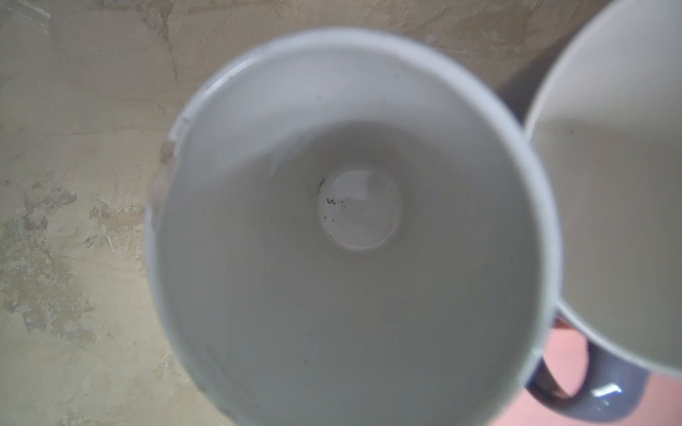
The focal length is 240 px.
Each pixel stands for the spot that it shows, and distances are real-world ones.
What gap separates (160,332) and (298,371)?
0.567ft

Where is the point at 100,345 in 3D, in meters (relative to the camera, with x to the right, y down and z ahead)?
(-0.183, 0.106, 0.193)

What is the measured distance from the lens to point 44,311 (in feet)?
0.656

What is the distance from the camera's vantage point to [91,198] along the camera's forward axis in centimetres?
18.3

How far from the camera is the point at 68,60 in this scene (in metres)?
0.177

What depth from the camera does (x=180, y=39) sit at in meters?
0.161

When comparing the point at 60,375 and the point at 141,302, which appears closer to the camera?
the point at 141,302

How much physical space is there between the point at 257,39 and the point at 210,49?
0.110 feet

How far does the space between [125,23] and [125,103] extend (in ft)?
0.166

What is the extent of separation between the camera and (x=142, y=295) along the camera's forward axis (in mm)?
182

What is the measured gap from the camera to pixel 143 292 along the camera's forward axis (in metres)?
0.181

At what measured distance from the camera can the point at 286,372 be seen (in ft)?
0.209

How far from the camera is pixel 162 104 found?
0.166 m

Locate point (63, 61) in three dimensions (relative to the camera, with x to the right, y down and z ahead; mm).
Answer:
(-197, -101, 178)

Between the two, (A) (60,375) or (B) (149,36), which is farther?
(A) (60,375)

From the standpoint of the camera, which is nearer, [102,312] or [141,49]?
[141,49]

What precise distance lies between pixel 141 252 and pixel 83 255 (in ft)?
0.177
